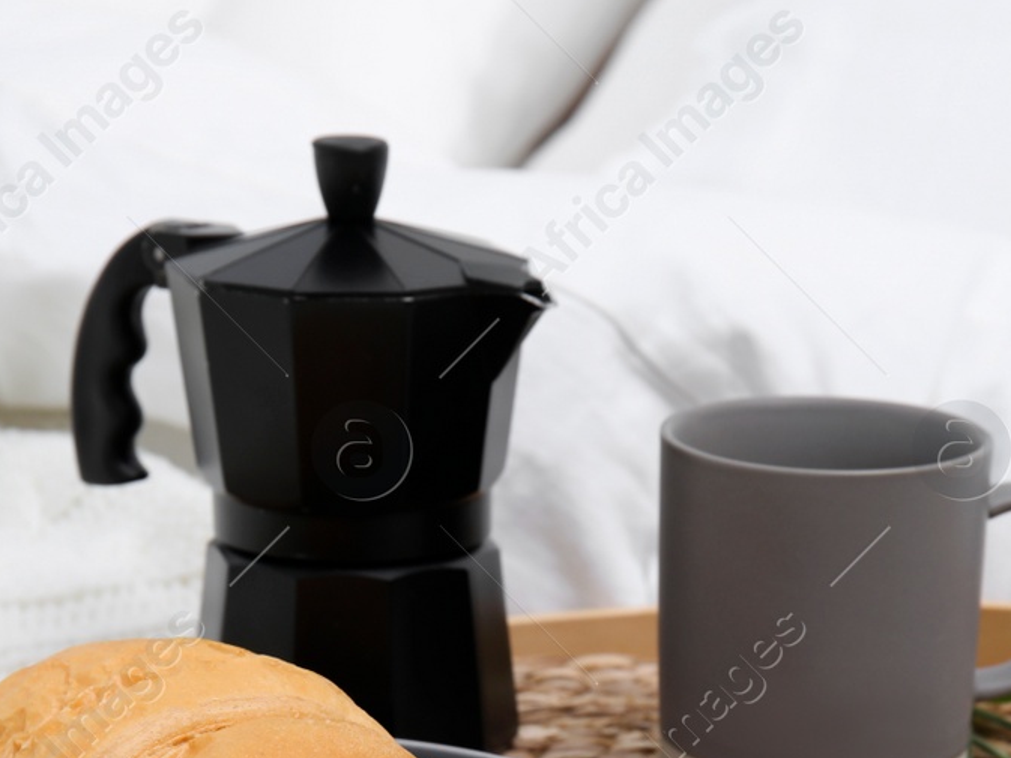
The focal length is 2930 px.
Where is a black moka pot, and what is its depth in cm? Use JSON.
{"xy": [337, 442], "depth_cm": 67.3}
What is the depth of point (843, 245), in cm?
90.2
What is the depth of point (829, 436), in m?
0.69
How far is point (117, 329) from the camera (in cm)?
71.7
